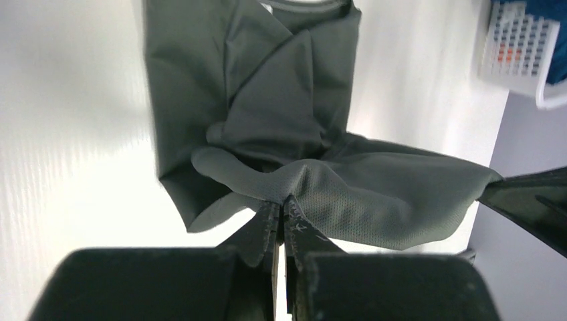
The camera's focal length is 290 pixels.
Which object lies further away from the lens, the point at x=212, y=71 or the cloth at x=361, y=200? the point at x=212, y=71
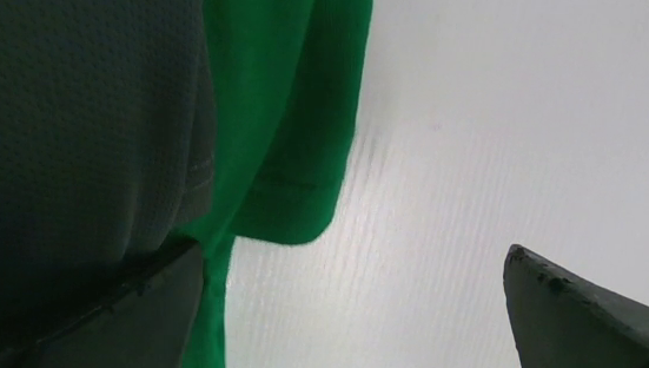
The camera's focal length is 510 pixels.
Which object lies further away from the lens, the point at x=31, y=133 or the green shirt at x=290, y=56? the green shirt at x=290, y=56
